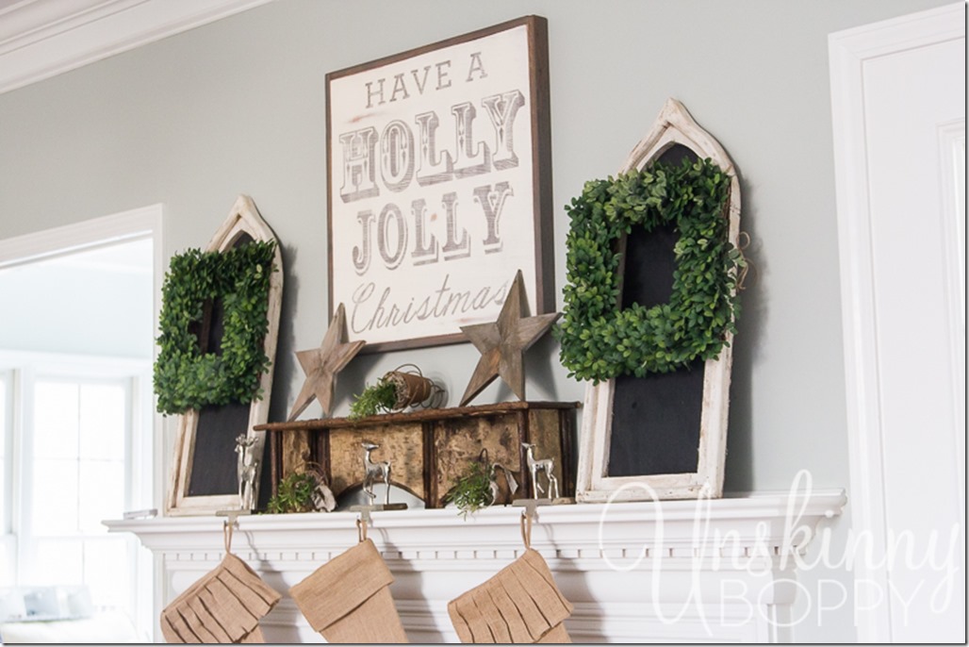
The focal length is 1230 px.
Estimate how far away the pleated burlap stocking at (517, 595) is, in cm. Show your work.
Edge pixels: (447, 606), (571, 607)
Physical span ~ 21.0 cm
Span in pixels = sqrt((571 - 447)**2 + (607 - 606)**2) = 124 px
Distance from the camera = focal length * physical span / span in pixels = 1230 * 21.0 / 124 = 208.3 cm
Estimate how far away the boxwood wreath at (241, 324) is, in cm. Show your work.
Edge pixels: (216, 251), (209, 408)
Physical span ~ 34.7 cm
Span in pixels = sqrt((216 - 209)**2 + (408 - 251)**2) = 157 px
Distance from the camera = focal length * physical span / span in pixels = 1230 * 34.7 / 157 = 271.9 cm
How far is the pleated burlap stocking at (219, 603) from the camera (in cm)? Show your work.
Edge pixels: (173, 600), (279, 600)
Physical span ~ 21.8 cm
Span in pixels = 279 - 173 = 106 px
Distance from the camera = focal length * physical span / span in pixels = 1230 * 21.8 / 106 = 253.0 cm
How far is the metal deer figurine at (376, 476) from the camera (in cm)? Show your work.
Edge pixels: (371, 442), (373, 504)
Physical span ~ 11.9 cm
Span in pixels = sqrt((373 - 371)**2 + (504 - 442)**2) = 62 px
Distance from the camera = focal length * physical span / span in pixels = 1230 * 11.9 / 62 = 236.1 cm
